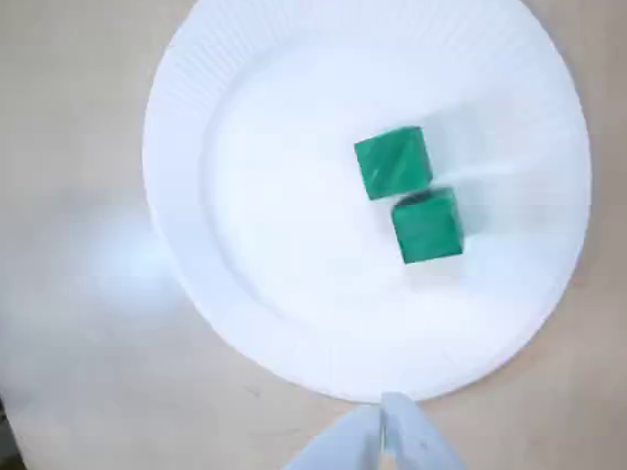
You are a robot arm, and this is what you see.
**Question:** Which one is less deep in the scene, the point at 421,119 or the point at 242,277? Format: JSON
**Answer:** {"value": "point at 421,119"}

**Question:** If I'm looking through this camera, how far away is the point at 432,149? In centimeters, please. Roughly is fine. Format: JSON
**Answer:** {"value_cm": 15}

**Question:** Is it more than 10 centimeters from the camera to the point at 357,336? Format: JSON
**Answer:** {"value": true}

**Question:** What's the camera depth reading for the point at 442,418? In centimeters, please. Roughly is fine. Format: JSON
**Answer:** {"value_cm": 19}

